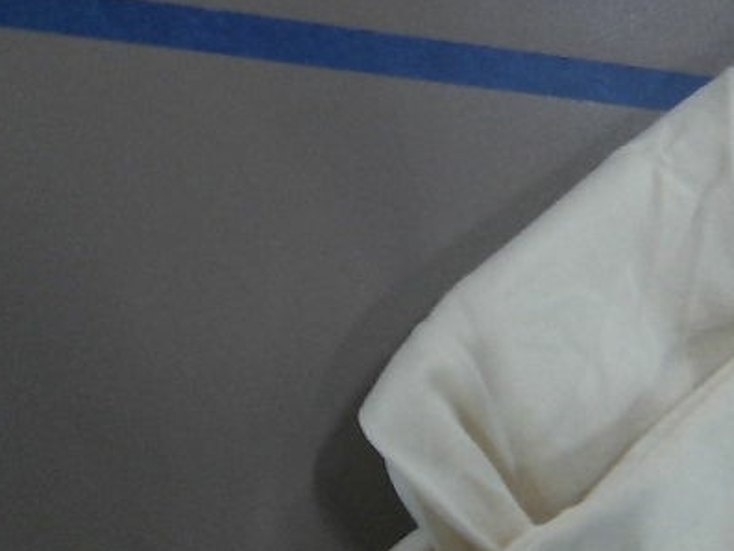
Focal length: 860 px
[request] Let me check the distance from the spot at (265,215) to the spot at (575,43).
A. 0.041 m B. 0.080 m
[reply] B
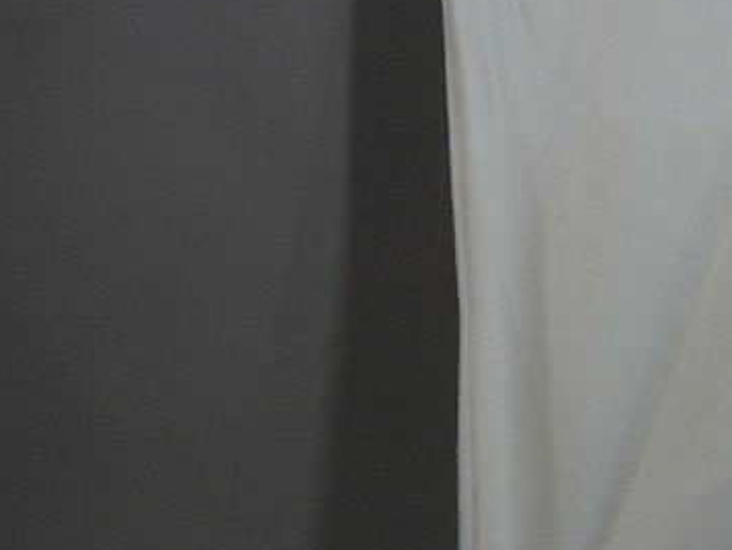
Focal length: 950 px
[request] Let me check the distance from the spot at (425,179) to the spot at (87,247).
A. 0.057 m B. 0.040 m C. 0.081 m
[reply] C
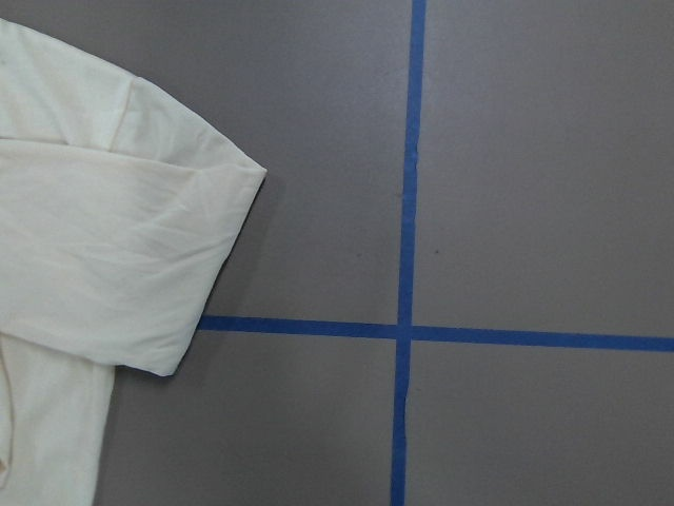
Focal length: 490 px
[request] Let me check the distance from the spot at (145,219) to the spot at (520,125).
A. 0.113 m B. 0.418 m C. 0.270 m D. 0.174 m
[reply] C
